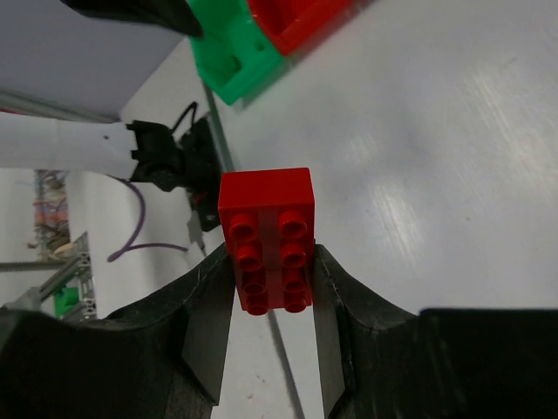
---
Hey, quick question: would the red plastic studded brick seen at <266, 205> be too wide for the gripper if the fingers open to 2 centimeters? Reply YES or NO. YES.
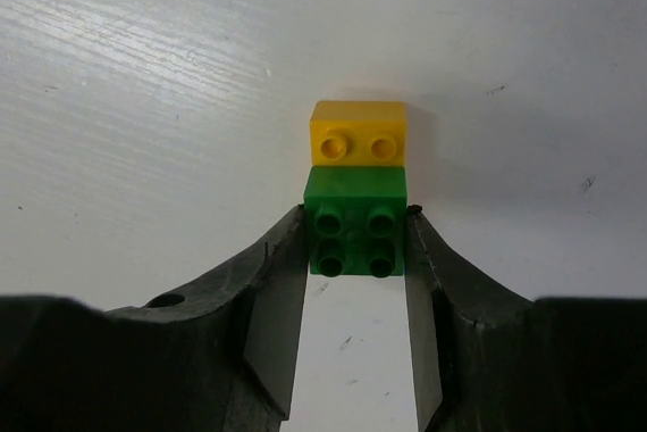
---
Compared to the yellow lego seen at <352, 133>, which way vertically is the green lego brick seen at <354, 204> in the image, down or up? down
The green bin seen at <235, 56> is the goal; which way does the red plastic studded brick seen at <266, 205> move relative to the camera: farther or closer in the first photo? farther
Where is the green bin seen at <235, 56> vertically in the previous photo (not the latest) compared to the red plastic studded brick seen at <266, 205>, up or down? up
